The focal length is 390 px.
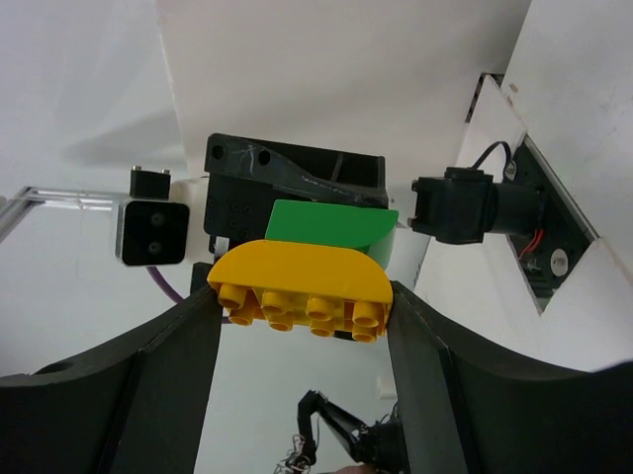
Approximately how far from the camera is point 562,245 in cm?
41.5

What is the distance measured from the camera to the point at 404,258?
3.375 feet

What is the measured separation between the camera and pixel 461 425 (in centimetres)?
7.1

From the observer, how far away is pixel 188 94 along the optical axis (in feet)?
2.210

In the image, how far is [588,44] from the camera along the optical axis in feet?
1.298

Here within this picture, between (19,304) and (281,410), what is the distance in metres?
0.849

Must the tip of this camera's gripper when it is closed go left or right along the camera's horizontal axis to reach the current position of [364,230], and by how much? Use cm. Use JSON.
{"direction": "right", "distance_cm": 2.3}

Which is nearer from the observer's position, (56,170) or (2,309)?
(56,170)

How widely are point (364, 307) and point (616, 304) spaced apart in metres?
0.326

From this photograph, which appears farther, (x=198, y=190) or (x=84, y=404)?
(x=198, y=190)

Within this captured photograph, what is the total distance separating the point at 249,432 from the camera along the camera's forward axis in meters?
1.418

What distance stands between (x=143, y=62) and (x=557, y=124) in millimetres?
646

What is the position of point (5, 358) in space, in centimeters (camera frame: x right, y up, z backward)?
(-96.5, -36.8, -119.2)

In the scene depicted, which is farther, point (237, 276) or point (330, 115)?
point (330, 115)

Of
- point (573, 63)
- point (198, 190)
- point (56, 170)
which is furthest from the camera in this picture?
point (56, 170)

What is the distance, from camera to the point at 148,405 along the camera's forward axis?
3.28 inches

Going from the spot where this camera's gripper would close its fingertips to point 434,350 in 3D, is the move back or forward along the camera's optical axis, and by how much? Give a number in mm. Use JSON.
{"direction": "back", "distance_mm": 64}

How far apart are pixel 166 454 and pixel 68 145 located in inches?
33.98

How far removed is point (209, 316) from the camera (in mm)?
128

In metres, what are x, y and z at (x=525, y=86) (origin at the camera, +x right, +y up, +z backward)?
(0.278, 0.206, -0.519)

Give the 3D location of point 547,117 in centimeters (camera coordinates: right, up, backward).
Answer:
(27.5, 14.7, -46.4)

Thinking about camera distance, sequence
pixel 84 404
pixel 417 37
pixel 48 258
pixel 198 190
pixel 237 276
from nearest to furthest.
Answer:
pixel 84 404
pixel 237 276
pixel 198 190
pixel 417 37
pixel 48 258

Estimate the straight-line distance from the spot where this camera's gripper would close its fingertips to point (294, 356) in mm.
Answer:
1088

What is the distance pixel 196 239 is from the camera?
0.847 feet

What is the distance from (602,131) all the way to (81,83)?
792 millimetres

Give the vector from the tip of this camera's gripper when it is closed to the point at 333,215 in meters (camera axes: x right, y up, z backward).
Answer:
(0.011, 0.029, -0.003)

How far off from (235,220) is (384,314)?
0.125m
